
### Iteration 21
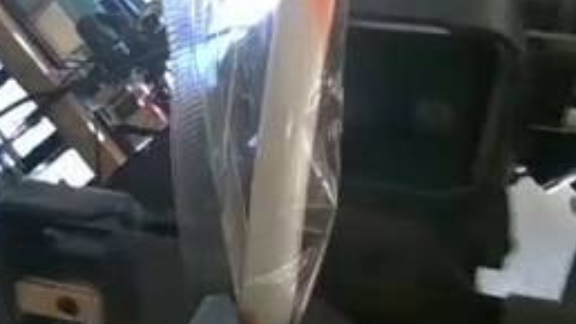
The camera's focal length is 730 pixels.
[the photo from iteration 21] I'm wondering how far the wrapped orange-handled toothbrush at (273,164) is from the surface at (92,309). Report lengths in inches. 3.4

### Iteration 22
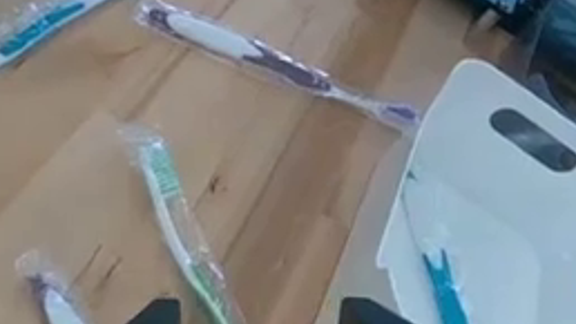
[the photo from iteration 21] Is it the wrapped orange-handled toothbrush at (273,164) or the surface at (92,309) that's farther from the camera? surface at (92,309)
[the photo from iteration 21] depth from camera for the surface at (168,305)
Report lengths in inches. 6.0

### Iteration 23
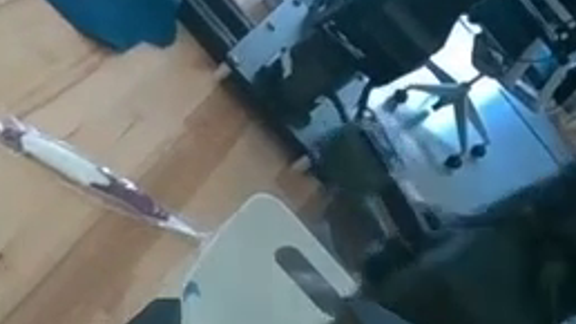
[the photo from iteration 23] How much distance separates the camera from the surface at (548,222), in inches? 11.4

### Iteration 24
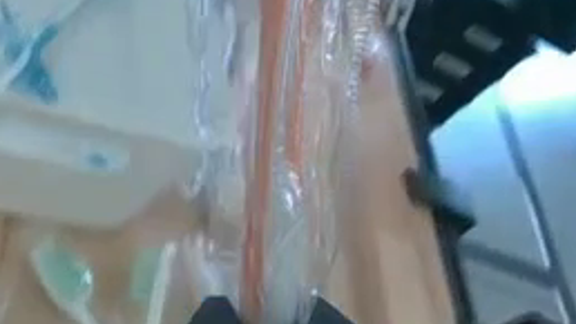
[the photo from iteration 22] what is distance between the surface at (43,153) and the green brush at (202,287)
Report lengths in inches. 3.9
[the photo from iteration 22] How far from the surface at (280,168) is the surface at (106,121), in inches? 4.0
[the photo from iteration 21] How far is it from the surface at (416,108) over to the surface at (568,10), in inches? 2.5
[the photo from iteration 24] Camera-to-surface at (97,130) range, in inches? 10.2
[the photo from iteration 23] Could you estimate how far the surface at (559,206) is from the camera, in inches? 11.5
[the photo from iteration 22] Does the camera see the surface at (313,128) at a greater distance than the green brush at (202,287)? Yes
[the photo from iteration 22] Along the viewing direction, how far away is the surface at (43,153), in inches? 13.3
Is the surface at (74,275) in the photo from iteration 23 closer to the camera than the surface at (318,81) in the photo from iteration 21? No
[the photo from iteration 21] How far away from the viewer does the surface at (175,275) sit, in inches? 6.0
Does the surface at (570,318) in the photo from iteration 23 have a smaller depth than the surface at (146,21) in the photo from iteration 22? Yes
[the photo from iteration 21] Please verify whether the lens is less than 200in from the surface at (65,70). Yes
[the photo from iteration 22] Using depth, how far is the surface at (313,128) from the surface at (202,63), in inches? 3.0
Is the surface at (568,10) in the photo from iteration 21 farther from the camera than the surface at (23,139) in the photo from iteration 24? No
